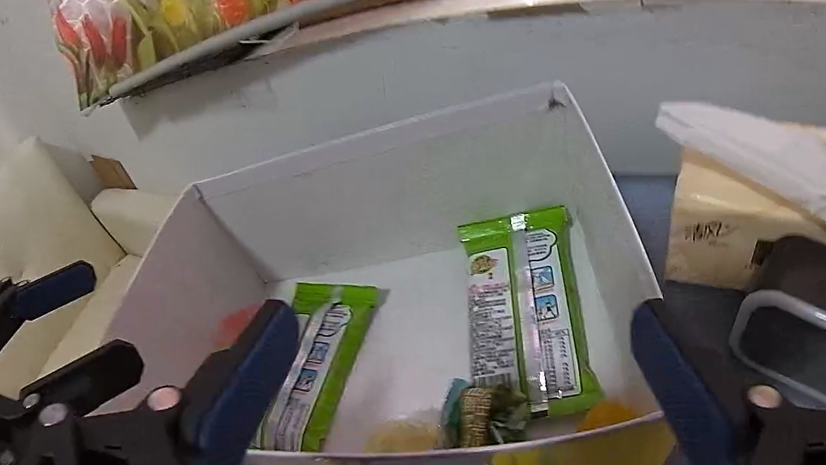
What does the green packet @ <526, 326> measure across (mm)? My estimate is 69mm.
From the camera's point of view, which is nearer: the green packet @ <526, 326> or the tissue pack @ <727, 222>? That's the tissue pack.
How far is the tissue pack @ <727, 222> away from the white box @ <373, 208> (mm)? About 231mm apart.
